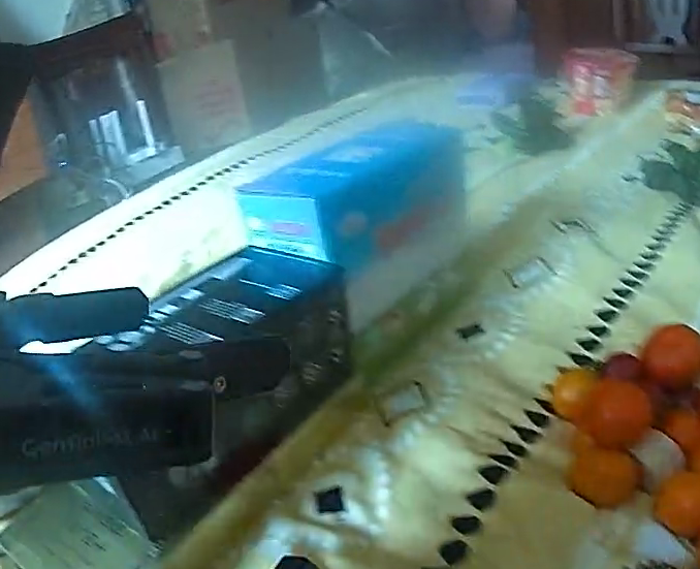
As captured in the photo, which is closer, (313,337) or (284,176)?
(313,337)

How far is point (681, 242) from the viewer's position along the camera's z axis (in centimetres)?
54.5

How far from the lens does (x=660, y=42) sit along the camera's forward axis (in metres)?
1.788

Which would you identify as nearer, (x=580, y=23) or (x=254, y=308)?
(x=254, y=308)

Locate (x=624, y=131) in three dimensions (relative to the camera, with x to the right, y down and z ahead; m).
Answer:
(0.416, -0.257, 0.924)

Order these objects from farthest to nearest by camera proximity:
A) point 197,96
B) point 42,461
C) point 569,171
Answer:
point 197,96, point 569,171, point 42,461

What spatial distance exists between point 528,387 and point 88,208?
1470 millimetres

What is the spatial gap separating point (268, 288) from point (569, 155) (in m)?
0.602

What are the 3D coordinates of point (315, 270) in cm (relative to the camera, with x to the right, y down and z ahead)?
(-2.2, -0.9, 39.4)

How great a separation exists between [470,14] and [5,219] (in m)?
2.312

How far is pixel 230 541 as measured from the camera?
0.339 m

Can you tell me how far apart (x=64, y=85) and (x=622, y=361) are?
1889 millimetres

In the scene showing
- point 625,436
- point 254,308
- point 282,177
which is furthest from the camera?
point 282,177

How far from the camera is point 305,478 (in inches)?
15.18

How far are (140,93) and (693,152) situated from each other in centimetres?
176.2

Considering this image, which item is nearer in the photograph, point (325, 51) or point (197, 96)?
point (197, 96)

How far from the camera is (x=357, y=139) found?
0.506 metres

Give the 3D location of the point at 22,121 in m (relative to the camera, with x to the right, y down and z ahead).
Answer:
(-0.733, -0.378, 1.230)

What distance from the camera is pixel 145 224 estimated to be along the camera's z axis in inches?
36.45

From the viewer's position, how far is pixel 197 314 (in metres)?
0.365

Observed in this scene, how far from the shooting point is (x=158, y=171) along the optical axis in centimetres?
179.5

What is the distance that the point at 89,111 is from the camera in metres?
1.838

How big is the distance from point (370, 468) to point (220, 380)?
23.5cm
